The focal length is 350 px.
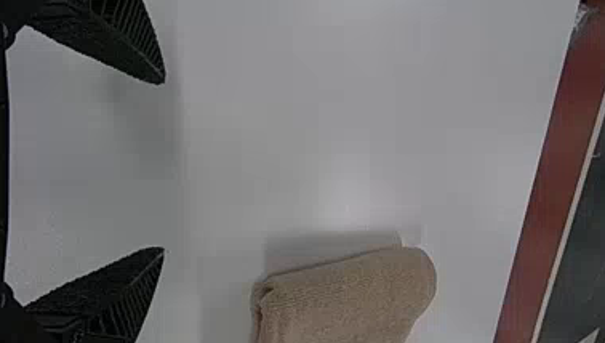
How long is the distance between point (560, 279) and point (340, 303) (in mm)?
3378

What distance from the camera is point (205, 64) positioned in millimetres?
205

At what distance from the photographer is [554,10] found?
36.3 centimetres

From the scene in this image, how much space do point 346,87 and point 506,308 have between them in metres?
2.876

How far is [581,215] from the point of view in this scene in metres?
2.679

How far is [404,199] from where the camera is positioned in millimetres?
332

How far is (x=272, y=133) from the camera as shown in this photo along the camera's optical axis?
24.2cm

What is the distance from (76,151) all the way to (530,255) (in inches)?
114.82

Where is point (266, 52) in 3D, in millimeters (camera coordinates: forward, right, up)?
(222, -23, 77)

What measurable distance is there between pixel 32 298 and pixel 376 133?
0.847 ft

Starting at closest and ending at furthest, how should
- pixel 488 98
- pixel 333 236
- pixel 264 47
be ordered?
pixel 264 47, pixel 333 236, pixel 488 98

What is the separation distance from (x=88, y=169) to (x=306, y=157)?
0.464 ft

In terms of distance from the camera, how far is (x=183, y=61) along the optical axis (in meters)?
0.199

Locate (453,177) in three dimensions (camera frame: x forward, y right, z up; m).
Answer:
(0.361, 0.157, -0.006)

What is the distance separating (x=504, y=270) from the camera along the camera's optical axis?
1.590 ft

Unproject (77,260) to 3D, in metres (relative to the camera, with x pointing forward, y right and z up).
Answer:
(0.202, -0.133, -0.052)

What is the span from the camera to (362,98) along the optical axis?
0.891ft

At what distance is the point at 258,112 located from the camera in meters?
0.232

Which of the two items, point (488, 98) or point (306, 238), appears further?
point (488, 98)

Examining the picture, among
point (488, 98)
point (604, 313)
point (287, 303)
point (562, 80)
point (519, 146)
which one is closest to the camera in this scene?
point (287, 303)

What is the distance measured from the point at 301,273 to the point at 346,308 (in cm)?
5.0

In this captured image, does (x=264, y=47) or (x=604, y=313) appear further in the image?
(x=604, y=313)
